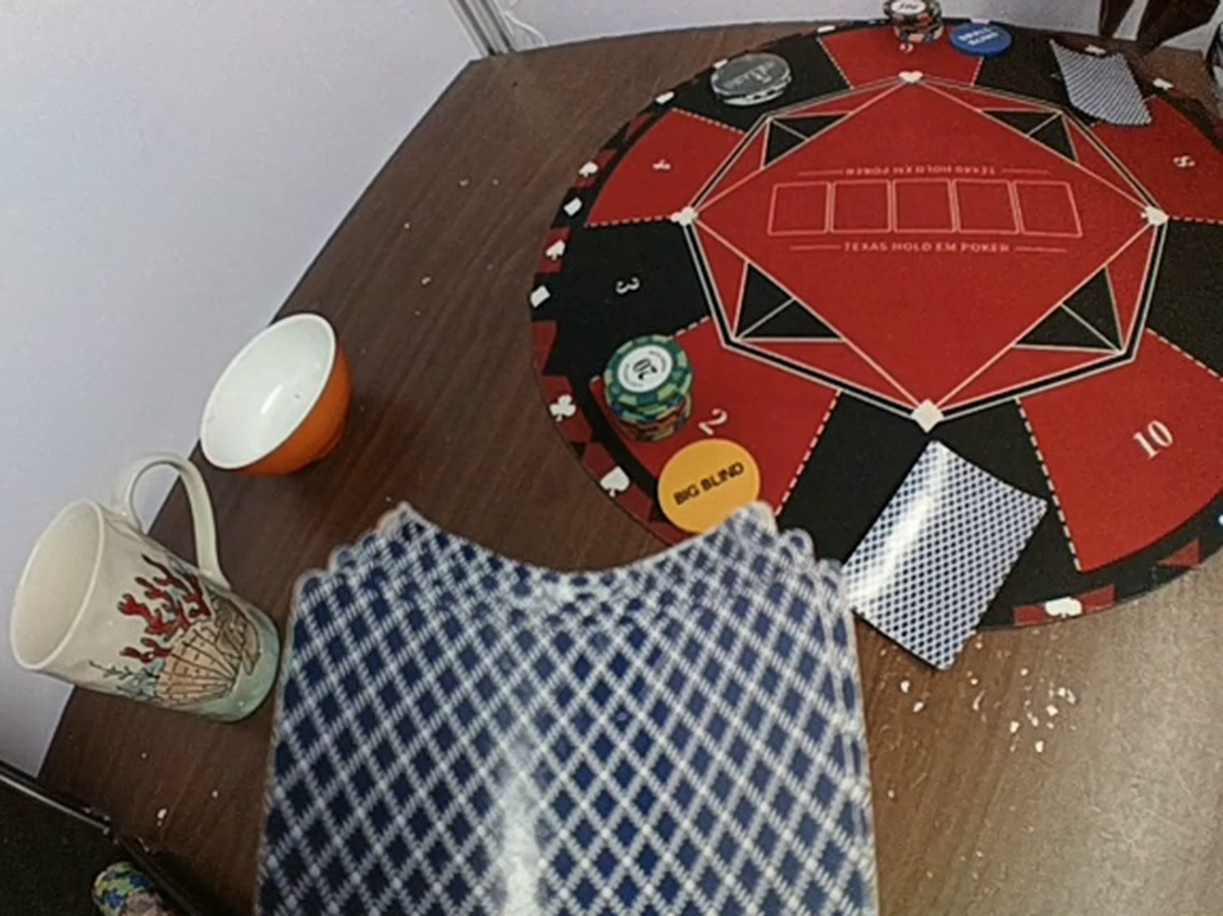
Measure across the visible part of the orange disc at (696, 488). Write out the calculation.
True size ≈ 4.9 cm
Opposite edges: (663, 510), (751, 454)
Apparent size = √((751 - 663)² + (510 - 454)²) = 104 px
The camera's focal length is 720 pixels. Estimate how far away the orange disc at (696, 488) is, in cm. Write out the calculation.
Depth = focal length × true size / apparent size = 720 × 4.9 / 104 = 33.9 cm
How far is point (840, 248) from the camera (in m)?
0.366
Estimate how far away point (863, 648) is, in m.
0.269
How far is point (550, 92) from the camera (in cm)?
58.2
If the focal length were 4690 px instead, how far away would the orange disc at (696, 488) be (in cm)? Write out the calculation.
Depth = focal length × true size / apparent size = 4690 × 4.9 / 104 = 221.0 cm
